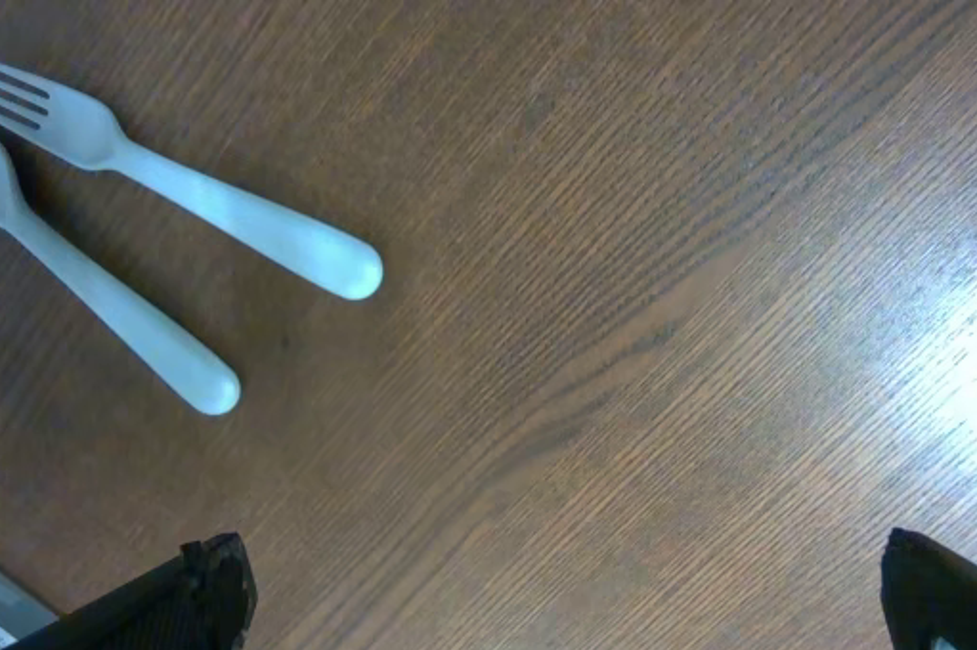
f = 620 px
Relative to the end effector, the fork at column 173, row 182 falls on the left.
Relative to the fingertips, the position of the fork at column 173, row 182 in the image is higher.
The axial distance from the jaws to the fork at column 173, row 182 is 155 mm.
